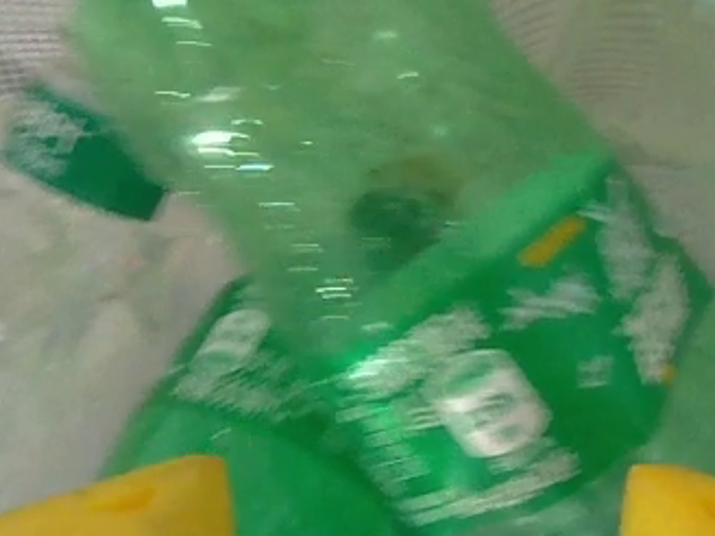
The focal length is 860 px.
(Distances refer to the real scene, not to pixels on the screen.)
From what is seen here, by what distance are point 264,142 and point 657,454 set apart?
6.9cm

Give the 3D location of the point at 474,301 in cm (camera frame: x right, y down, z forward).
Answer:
(1.5, 0.4, 11.3)

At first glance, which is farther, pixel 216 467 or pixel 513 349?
pixel 513 349

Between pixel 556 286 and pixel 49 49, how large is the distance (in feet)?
0.522

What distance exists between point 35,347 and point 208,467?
0.112 metres

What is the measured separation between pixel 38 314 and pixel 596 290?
0.124 m

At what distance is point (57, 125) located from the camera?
0.180 m

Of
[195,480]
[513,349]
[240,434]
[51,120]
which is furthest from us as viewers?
[51,120]

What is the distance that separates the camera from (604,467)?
0.380ft

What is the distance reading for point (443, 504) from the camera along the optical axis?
0.123 metres

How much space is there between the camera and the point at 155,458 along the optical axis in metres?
0.154

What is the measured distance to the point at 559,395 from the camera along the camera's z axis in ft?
0.373

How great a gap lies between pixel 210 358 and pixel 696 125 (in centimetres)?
9.3

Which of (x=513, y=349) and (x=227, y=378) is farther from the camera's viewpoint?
(x=227, y=378)

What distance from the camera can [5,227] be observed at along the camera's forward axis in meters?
0.180

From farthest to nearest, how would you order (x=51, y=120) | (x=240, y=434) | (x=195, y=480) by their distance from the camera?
(x=51, y=120)
(x=240, y=434)
(x=195, y=480)

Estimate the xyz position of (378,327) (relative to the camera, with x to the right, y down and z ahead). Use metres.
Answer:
(0.003, 0.008, 0.119)

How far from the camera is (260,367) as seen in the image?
15.6 cm

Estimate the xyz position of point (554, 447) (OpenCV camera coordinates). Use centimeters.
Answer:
(2.6, 2.4, 11.5)

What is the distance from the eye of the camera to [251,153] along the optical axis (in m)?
0.124

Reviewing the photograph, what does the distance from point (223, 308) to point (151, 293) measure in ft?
0.143

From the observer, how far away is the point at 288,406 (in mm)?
152
